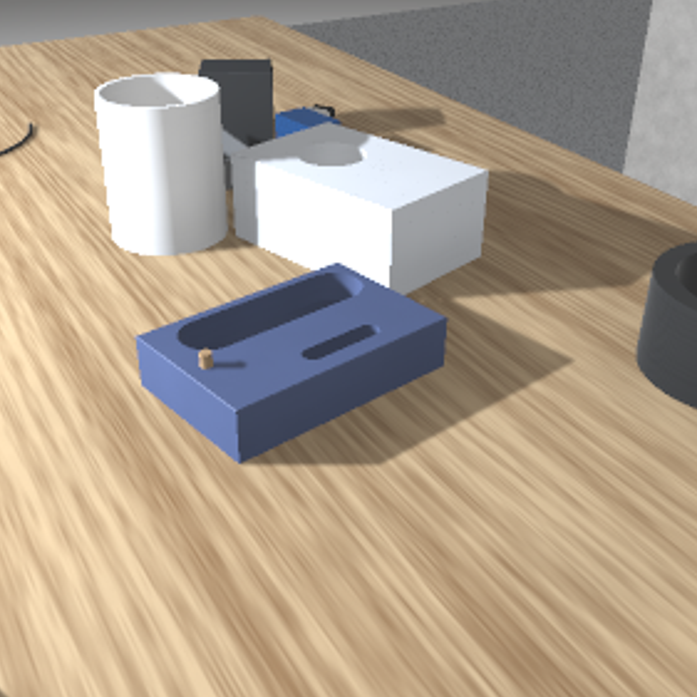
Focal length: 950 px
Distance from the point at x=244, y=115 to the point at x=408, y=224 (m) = 0.27m
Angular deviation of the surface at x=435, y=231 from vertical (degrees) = 0°
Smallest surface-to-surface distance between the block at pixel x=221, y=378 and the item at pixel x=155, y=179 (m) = 0.11m
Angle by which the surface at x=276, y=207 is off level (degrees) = 90°
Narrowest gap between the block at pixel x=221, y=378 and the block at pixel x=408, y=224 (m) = 0.02m
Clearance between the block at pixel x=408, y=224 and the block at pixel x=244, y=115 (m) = 0.11m
